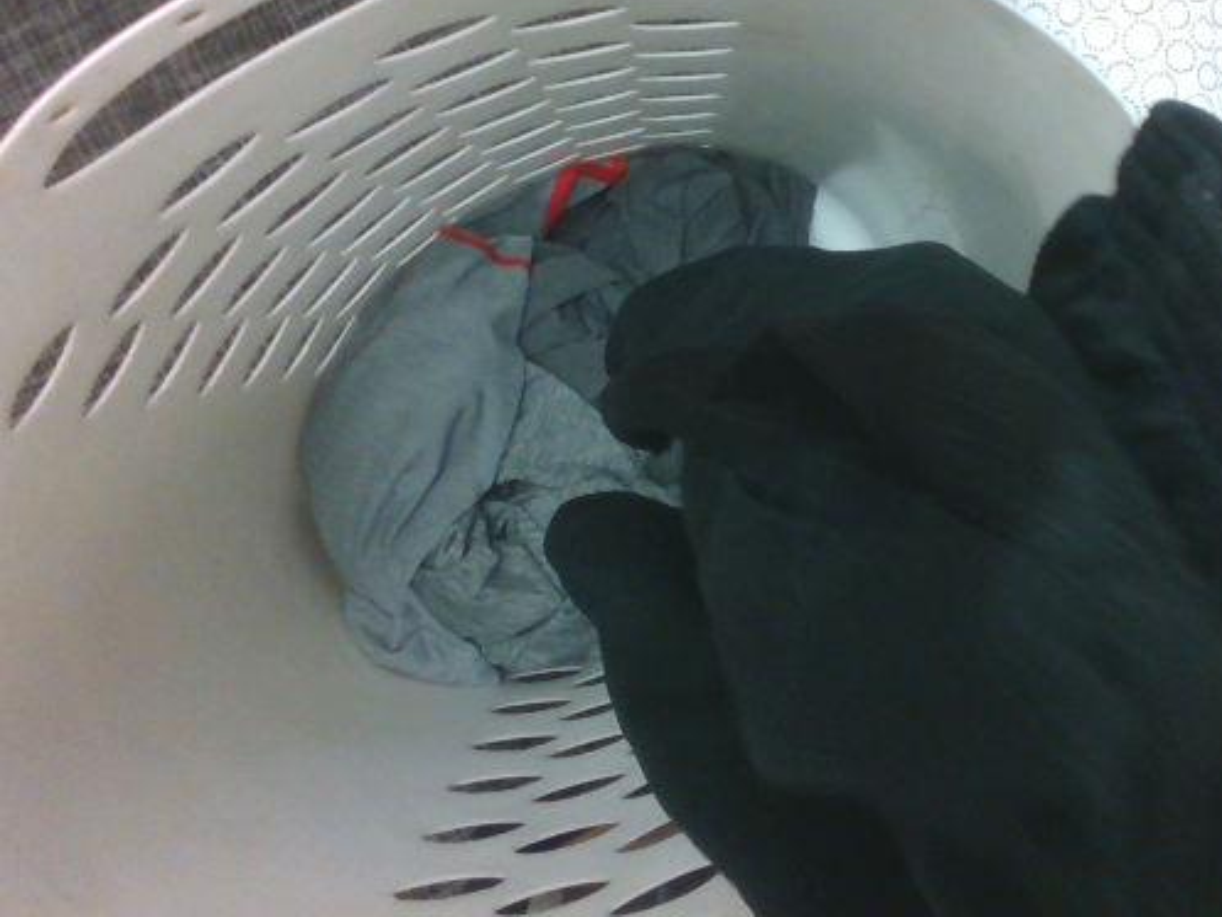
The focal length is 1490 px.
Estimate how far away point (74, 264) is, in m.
0.530
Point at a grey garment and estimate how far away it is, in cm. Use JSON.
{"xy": [411, 419], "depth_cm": 91.3}
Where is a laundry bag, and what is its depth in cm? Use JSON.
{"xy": [210, 197], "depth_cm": 58.8}
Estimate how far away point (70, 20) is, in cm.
107.3
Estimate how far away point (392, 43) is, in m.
0.553
